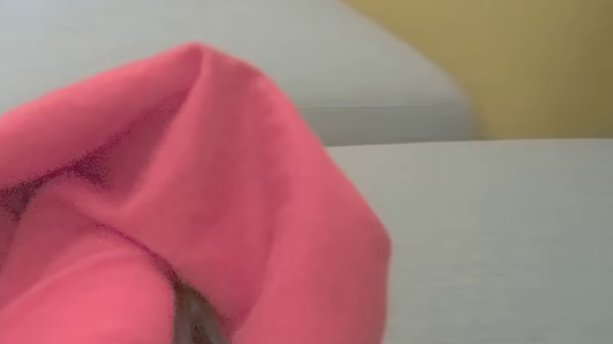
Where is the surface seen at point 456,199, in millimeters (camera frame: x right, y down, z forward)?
(92, 19, 395)

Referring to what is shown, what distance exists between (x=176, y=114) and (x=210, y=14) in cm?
65.9

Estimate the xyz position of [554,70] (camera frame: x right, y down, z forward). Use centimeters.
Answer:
(25.3, -10.2, 70.0)

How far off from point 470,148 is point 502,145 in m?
0.034

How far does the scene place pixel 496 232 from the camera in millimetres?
362

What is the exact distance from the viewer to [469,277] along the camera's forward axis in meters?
0.316

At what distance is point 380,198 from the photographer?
0.381 metres

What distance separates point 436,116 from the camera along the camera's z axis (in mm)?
693

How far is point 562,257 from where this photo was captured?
0.351 m

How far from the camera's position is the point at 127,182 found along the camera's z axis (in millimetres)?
98

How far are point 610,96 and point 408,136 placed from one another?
0.671 feet

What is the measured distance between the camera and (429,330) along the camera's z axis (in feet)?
0.900

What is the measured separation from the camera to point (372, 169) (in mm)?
422

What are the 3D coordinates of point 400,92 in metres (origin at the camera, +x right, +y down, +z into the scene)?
(0.096, -0.083, 0.679)

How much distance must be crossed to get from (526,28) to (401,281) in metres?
0.505

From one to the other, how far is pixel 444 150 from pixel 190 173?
1.321 ft

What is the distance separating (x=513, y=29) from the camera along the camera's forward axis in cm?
73.5
